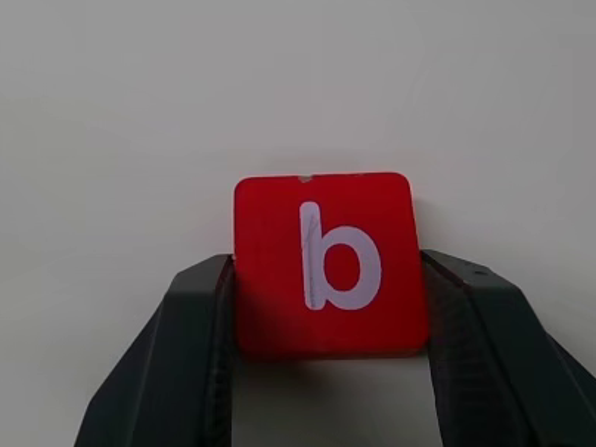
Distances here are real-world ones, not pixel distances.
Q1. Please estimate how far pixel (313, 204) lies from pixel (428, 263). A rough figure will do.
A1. Roughly 2 centimeters.

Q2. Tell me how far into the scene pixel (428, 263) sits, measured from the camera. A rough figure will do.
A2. Roughly 9 centimeters from the viewpoint.

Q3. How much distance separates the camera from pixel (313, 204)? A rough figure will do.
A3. Close to 10 centimeters.

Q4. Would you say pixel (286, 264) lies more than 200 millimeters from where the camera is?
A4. Nope

